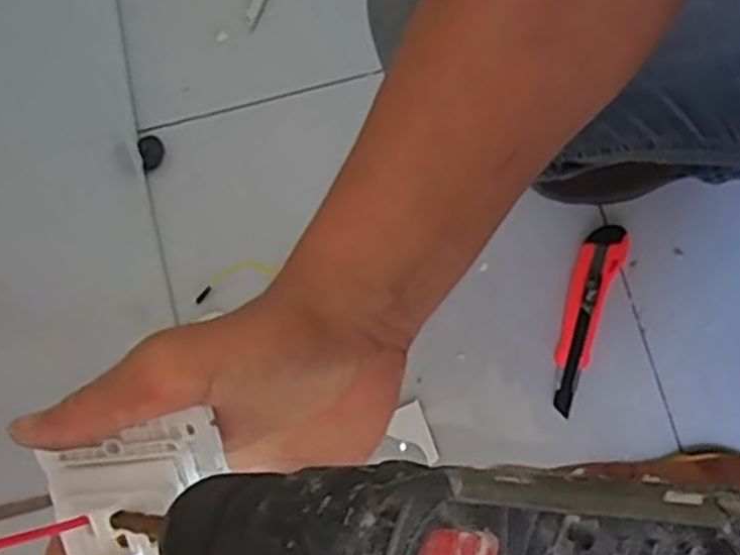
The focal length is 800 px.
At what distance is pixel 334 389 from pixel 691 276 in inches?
21.36

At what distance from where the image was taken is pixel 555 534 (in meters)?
0.146

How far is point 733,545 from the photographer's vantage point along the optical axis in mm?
132

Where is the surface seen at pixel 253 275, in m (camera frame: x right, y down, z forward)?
(-0.107, -0.001, 0.746)

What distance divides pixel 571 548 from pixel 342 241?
16.8 centimetres

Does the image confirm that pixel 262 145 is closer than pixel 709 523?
No

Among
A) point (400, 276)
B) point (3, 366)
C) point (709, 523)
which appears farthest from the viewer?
point (3, 366)

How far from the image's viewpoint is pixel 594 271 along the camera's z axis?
2.376ft

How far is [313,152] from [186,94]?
0.138m

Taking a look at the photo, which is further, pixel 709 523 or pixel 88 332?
pixel 88 332

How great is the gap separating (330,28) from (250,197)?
19.1 centimetres

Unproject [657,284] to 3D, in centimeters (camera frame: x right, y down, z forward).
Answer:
(27.0, 0.6, 73.4)

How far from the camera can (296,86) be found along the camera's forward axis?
77.9 centimetres

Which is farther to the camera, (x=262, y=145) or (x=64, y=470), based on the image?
(x=262, y=145)

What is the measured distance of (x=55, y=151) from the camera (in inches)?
27.92

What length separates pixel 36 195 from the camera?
2.280ft

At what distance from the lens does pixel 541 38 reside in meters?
0.296

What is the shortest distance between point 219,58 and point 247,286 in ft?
0.749

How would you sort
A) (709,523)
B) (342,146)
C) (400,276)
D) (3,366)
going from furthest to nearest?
(342,146) → (3,366) → (400,276) → (709,523)

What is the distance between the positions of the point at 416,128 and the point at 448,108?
14mm

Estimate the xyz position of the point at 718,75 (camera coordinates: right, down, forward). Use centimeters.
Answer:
(18.0, -10.5, 40.1)

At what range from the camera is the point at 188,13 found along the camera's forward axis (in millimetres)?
790

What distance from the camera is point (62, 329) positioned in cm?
69.8
